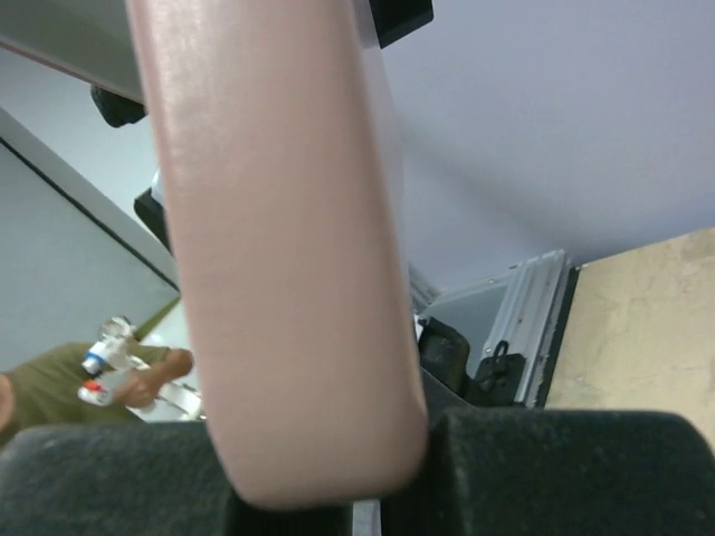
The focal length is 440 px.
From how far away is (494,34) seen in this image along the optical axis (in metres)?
0.482

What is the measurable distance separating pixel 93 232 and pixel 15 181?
0.406m

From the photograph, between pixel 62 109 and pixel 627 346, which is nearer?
pixel 627 346

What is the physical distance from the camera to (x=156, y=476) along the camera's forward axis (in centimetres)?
3.1

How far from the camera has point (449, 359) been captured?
0.480 meters

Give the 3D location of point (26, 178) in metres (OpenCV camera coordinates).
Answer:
(-1.671, -0.473, 2.136)

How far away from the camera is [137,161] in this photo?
223.8 centimetres

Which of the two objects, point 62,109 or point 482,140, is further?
point 62,109

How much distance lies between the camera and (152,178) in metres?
2.261

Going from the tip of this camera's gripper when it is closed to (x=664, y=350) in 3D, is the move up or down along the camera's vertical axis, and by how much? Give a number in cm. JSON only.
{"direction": "down", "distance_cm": 6.0}

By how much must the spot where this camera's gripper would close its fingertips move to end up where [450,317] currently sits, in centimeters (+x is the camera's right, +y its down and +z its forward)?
(15.3, 6.2, 62.9)

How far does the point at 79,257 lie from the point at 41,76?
876mm

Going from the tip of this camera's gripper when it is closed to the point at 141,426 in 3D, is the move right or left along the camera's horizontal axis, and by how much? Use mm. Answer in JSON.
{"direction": "left", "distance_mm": 16}

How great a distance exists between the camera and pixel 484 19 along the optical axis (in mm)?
476

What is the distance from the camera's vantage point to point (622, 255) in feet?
1.864

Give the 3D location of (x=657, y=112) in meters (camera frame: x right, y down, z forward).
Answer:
(0.311, -0.172, 0.461)

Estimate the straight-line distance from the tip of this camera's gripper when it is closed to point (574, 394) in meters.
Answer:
0.408

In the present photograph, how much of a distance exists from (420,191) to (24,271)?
7.222ft

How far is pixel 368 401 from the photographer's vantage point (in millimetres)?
46

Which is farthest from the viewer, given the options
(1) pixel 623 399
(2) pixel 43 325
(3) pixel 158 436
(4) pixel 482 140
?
(2) pixel 43 325

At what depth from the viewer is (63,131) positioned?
2.078m

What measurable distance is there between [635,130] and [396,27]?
443 millimetres

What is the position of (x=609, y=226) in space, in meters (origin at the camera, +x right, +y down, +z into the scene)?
(0.328, -0.064, 0.583)

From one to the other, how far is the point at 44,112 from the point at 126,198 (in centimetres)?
52.1

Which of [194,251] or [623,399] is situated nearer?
[194,251]

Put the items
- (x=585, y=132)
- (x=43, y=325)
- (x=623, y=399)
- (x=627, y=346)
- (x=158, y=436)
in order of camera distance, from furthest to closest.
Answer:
1. (x=43, y=325)
2. (x=585, y=132)
3. (x=627, y=346)
4. (x=623, y=399)
5. (x=158, y=436)

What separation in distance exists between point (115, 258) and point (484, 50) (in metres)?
2.318
